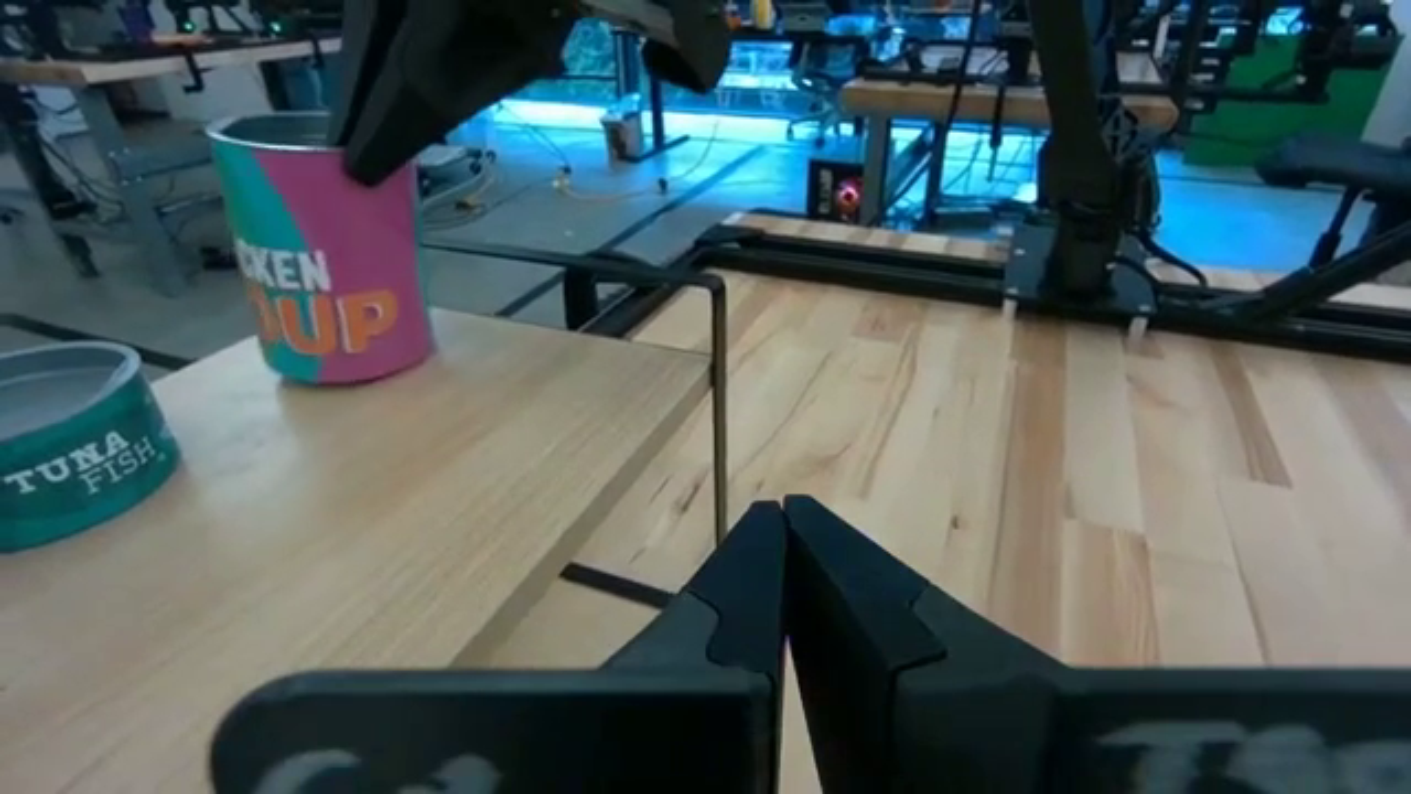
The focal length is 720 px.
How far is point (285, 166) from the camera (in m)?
0.22
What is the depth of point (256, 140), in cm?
25.1
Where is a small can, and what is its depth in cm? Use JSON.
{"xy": [325, 230], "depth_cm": 23.2}
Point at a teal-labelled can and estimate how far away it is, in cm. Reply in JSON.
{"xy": [91, 453], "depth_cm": 19.6}
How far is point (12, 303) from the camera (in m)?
2.74
